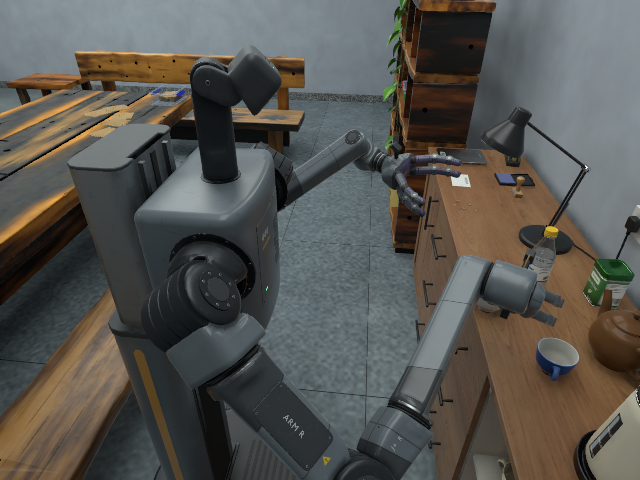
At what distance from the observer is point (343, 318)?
232.1 cm

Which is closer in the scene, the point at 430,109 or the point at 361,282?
the point at 430,109

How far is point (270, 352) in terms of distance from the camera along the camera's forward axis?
2116 mm

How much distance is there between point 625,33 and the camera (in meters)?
1.366

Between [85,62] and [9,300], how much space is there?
2.699 m

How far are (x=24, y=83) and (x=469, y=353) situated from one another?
216.18 inches

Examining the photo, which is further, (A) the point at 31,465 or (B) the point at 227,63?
(B) the point at 227,63

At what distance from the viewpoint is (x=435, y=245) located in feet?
5.579

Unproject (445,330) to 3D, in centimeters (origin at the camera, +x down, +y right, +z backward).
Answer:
(15.2, 21.0, -71.8)

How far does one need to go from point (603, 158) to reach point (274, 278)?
4.096 feet

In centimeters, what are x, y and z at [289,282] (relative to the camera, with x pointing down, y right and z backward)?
(25.5, -18.3, -257.4)

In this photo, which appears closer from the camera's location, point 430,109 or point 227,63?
point 430,109

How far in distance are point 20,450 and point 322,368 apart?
3.887 ft

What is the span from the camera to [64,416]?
4.416ft

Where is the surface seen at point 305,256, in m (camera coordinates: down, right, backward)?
(0.108, -0.095, -2.799)

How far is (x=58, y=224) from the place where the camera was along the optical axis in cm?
274.4

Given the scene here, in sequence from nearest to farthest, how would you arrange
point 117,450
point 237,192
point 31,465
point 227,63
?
point 237,192, point 31,465, point 117,450, point 227,63

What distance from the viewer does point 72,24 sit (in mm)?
5680

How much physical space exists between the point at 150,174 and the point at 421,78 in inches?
71.86

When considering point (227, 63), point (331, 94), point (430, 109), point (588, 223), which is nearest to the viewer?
point (588, 223)

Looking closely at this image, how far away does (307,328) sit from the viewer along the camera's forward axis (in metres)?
2.256

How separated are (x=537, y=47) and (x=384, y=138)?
8.528 ft

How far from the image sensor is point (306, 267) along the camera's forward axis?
106.30 inches
